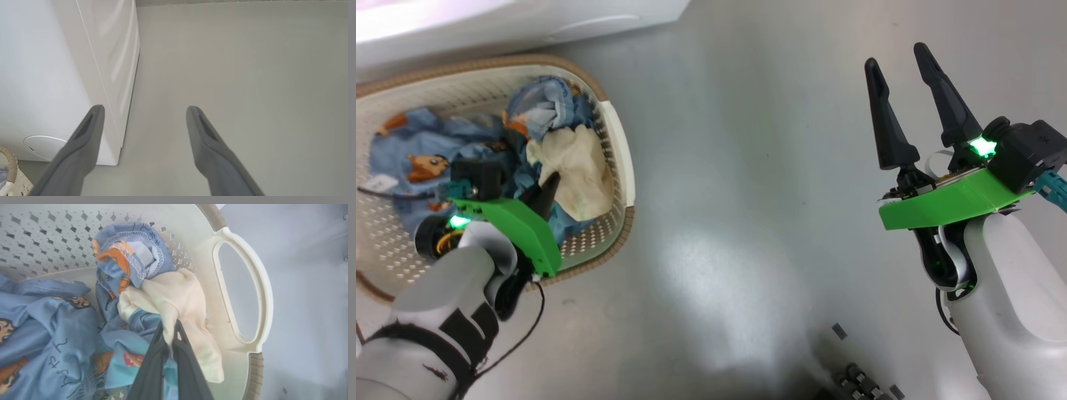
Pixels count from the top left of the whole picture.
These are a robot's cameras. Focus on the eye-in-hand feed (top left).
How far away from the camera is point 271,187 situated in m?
0.404

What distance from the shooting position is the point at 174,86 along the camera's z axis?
0.579 metres

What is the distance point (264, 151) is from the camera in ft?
1.490

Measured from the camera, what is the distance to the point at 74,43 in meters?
0.201

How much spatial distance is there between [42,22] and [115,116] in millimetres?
225

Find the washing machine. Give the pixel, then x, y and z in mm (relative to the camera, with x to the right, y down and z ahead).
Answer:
[8,31], at (-157, -64, 173)

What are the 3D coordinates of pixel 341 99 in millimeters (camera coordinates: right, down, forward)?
(396, 4, 554)

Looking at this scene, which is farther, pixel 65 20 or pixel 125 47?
pixel 125 47

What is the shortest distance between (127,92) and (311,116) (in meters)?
0.420

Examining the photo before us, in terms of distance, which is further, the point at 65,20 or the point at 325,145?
the point at 325,145

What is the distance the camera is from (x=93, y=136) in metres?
0.083

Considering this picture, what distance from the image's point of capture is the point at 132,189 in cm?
38.8

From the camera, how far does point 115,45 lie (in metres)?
0.364

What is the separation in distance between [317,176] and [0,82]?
53.7 cm

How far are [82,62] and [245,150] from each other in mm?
369

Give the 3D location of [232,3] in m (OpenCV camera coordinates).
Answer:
(0.241, -0.397, 0.918)

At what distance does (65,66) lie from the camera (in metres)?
0.206

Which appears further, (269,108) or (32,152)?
(269,108)
